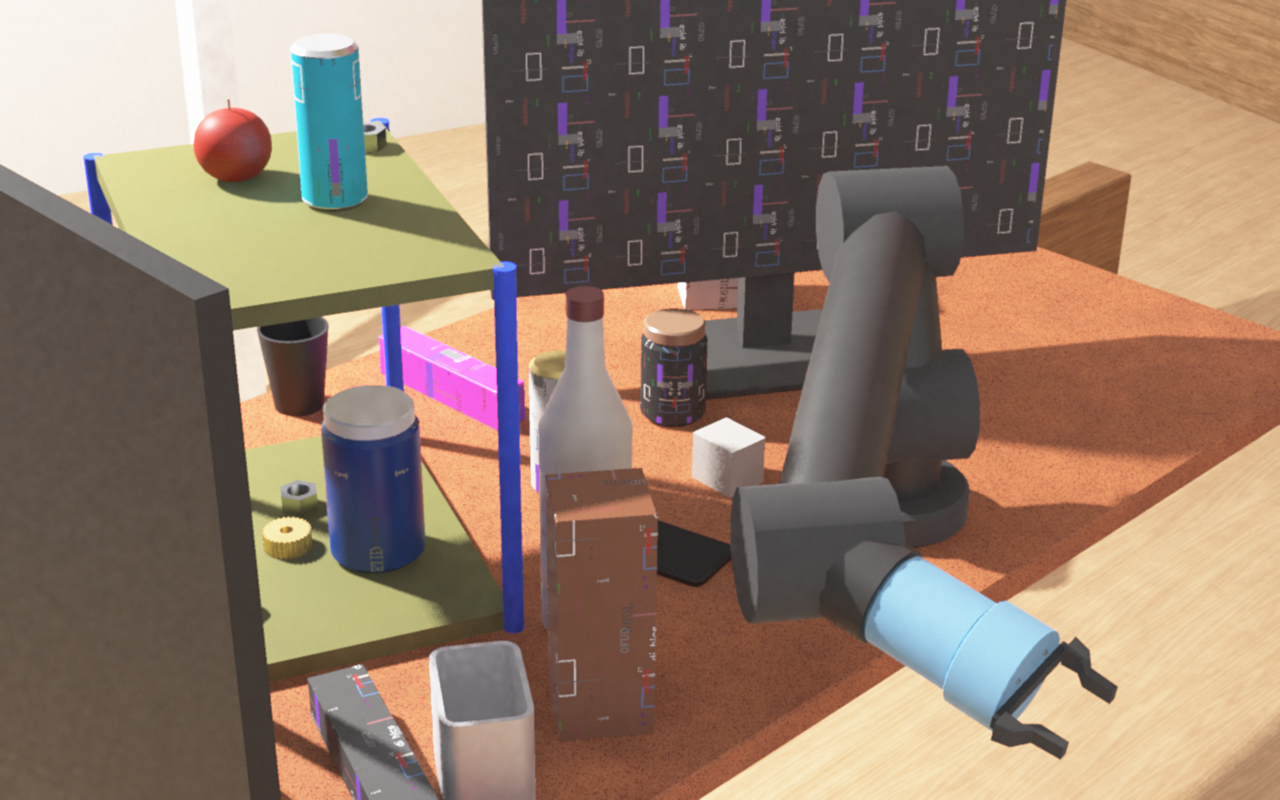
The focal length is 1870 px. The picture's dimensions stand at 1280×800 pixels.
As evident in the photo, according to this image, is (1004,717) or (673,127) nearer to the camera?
(1004,717)

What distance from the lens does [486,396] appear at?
186.5 cm

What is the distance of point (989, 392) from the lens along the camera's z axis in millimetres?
1956

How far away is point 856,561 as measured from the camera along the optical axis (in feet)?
4.395

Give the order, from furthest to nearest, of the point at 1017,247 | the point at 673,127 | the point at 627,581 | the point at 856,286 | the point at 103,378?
the point at 1017,247 > the point at 673,127 > the point at 856,286 > the point at 627,581 > the point at 103,378

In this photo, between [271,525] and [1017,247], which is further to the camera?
[1017,247]

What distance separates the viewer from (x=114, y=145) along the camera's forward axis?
469.3cm

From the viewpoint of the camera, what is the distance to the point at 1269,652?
2988mm

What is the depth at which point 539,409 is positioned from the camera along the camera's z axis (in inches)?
67.40

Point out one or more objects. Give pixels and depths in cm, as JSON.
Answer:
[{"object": "gear", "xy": [287, 538], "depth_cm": 162.4}, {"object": "jar", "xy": [673, 367], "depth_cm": 184.4}]

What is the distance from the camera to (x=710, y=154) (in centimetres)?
189.5

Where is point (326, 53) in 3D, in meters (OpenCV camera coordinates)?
(-0.243, -0.269, 1.445)

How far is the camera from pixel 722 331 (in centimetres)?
205.7

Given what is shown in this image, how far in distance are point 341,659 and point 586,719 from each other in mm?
223

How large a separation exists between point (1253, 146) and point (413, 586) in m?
4.038

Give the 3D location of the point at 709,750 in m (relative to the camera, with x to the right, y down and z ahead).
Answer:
(0.053, 0.268, 1.427)

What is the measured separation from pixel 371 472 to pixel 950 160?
2.470ft

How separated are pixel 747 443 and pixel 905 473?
16.0 centimetres
